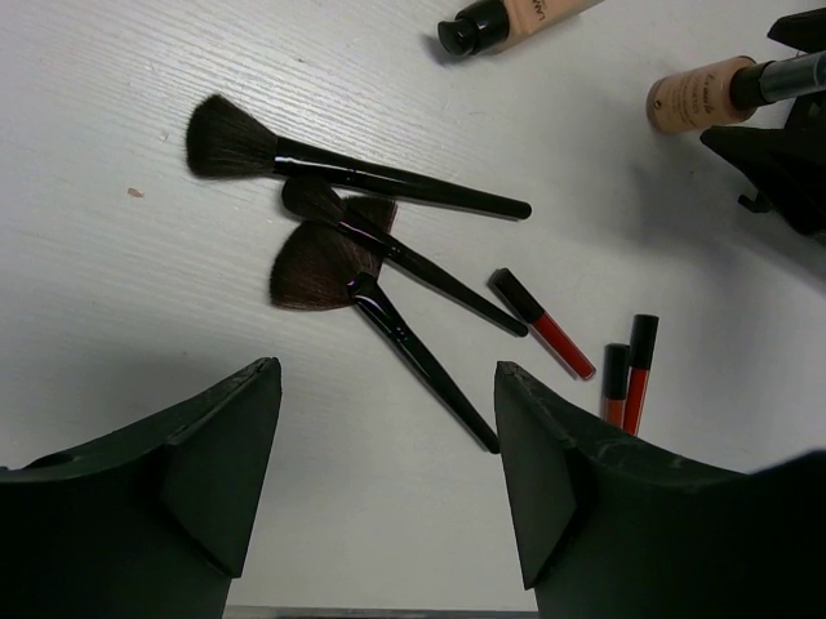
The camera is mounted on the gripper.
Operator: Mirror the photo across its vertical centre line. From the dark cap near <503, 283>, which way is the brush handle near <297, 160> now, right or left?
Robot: Right.
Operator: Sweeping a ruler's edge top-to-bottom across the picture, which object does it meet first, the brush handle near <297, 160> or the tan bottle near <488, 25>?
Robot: The tan bottle.
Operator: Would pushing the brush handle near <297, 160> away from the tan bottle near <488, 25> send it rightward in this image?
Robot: No.
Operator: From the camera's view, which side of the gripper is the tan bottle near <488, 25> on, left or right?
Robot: Right.
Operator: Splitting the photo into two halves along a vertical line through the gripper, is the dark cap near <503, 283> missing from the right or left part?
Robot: Left.
